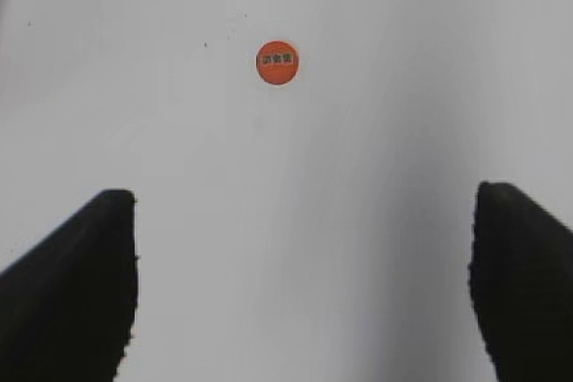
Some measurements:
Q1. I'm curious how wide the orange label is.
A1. 3 centimetres

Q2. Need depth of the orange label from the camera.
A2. 46 centimetres

